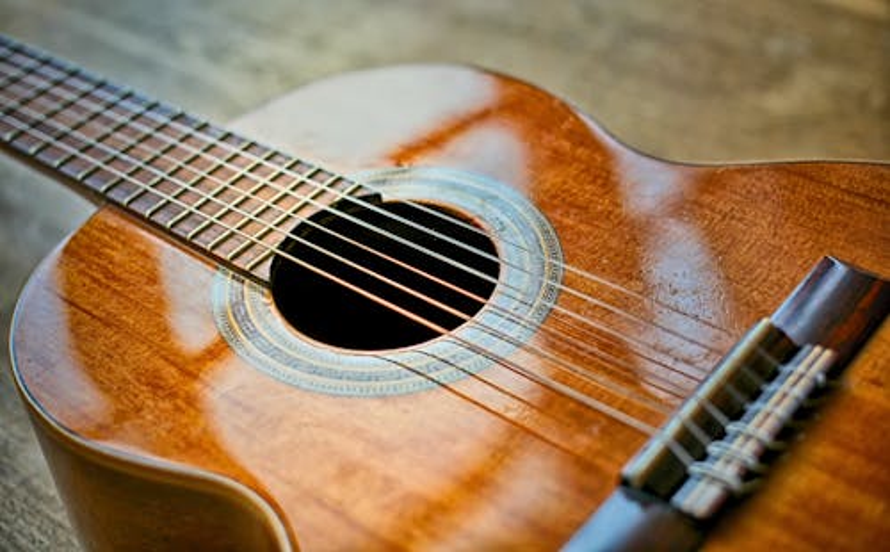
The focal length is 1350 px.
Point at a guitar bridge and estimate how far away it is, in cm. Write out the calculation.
Pixel: (732, 422)
Opposite edges: (661, 497), (807, 346)
Size in pixels = √((807 - 661)² + (497 - 346)²) = 210 px
Real size ≈ 7.2 cm
Depth = focal length × real size / size in pixels = 1350 × 7.2 / 210 = 46.3 cm
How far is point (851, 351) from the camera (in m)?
0.483
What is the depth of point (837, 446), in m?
0.461
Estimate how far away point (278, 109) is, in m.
0.644
